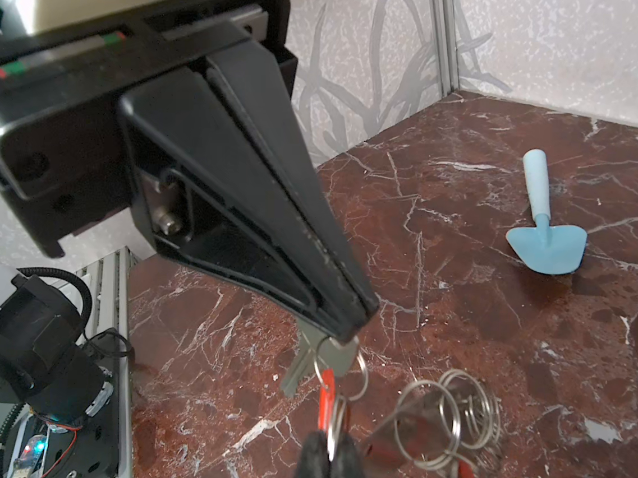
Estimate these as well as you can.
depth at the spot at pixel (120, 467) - 36.0 cm.
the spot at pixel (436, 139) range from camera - 64.7 cm.
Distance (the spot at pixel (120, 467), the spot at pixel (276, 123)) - 38.5 cm.
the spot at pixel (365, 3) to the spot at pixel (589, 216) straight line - 52.2 cm.
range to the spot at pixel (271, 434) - 33.9 cm.
